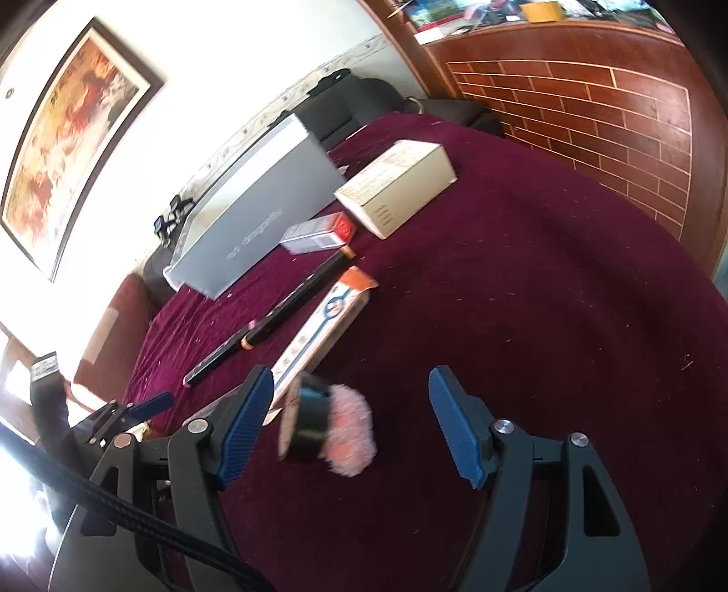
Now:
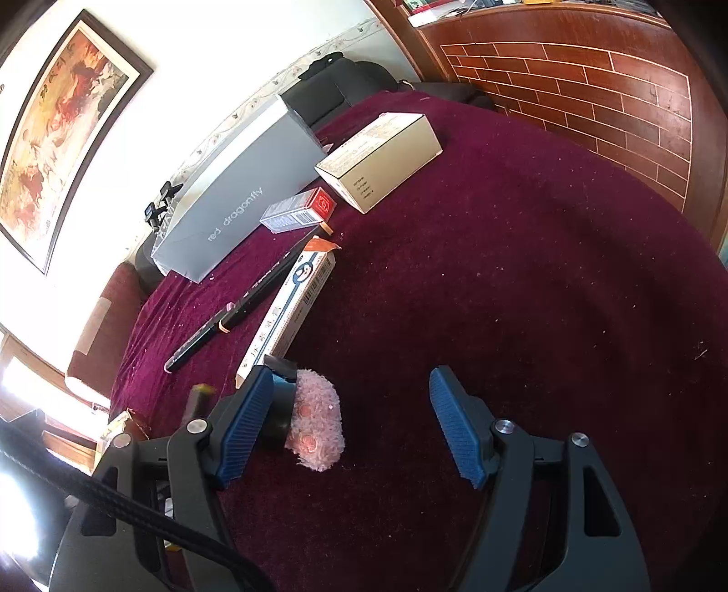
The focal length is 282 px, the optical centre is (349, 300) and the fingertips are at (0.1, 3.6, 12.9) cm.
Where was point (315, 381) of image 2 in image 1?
[348, 395]
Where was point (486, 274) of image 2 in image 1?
[498, 299]
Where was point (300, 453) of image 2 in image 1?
[334, 461]
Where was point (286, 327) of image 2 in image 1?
[316, 347]
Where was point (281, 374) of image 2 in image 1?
[318, 389]
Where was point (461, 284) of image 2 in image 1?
[475, 307]
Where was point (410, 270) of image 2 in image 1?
[429, 295]
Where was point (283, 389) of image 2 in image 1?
[313, 401]
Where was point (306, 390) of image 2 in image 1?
[340, 402]
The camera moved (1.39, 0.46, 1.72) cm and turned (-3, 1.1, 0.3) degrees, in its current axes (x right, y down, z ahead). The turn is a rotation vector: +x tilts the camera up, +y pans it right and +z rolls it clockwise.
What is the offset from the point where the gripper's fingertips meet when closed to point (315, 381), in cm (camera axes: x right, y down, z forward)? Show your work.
In image 1: (348, 395)
Lens distortion: small
With the camera's turn undone = (348, 395) rotated by (3, -1.1, -0.3) degrees = (343, 379)
Shift in x = 343 - 315 = 28 px
Pixels from centre = 343 - 349 = -6 px
Depth = (focal length × move right - pixels from centre × move ahead) / shift = (282 × 1.39 - (-6) × 1.72) / 28 = (391.98 - (-10.32)) / 28 = 402.3 / 28 = 14.4 cm
Right of the camera ≈ -1.8 cm
Down from the camera ≈ 4.3 cm
From the fingertips = (right, down, depth) - fingertips = (-1.8, 4.3, 14.4) - (0.1, 3.6, 12.9) = (-1.9, 0.7, 1.5) cm
Is that point where the fingertips would close? maybe
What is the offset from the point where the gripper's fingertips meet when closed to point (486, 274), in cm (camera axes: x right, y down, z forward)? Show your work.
In image 1: (498, 299)
Lens distortion: too large to triangulate
Depth ≈ 13.9 cm
Right of the camera ≈ 7.4 cm
Down from the camera ≈ -1.4 cm
From the fingertips = (right, down, depth) - fingertips = (7.4, -1.4, 13.9) - (0.1, 3.6, 12.9) = (7.3, -5.0, 1.0) cm
Is that point where the fingertips would close? no
